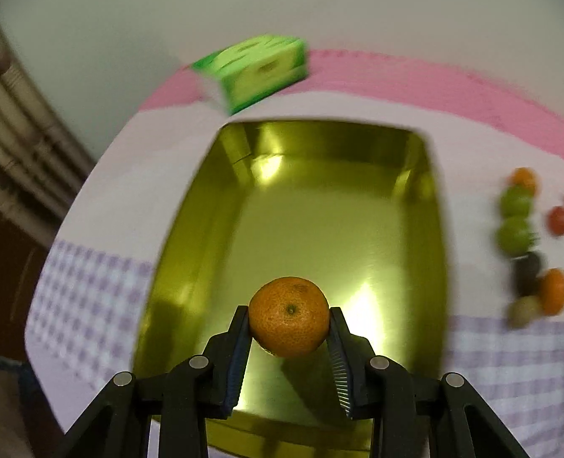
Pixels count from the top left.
For this image, is the camera closer to pixel column 413, row 52 or not, when compared with pixel column 405, row 116? Reply YES or NO.
Answer: NO
Straight-line distance, pixel column 355, row 244 to pixel column 342, row 115 (metres)?
Answer: 0.161
Which has the larger depth value, pixel column 250, row 80 or pixel column 502, row 250?
Answer: pixel column 250, row 80
Which is farther out, pixel column 342, row 115 or pixel column 157, row 112?
Answer: pixel column 157, row 112
So how far away from us is pixel column 355, row 244 in this picture (metres)?
Answer: 0.189
